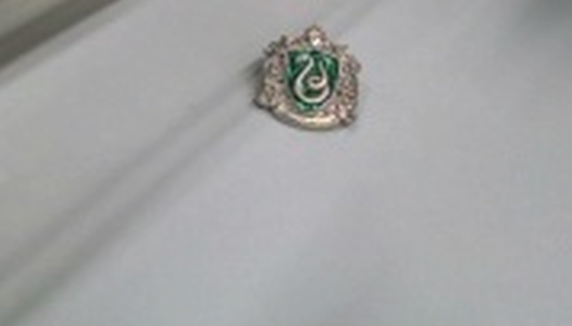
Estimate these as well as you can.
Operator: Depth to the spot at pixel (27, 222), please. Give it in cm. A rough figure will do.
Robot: Roughly 18 centimetres from the viewpoint.
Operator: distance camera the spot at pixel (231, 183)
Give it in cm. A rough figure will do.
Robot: I'd say 21 centimetres.
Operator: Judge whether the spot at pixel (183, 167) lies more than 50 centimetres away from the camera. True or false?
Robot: False
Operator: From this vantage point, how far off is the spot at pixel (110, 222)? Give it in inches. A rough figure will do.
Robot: 8 inches.
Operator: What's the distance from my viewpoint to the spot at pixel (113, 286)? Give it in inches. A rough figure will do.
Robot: 7 inches, roughly.
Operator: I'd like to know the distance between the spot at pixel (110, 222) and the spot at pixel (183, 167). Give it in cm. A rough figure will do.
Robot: The distance is about 3 centimetres.
